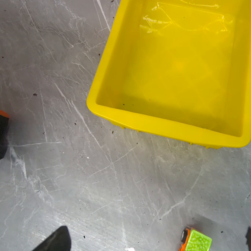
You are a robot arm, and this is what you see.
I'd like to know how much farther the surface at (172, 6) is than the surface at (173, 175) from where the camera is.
0.072 m.
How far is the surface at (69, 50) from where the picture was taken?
The camera is 0.325 m from the surface at (69, 50).
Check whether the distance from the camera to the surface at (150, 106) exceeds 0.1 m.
Yes.
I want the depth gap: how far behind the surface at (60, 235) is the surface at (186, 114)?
It's 0.161 m deeper.
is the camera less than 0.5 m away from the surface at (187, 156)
Yes.
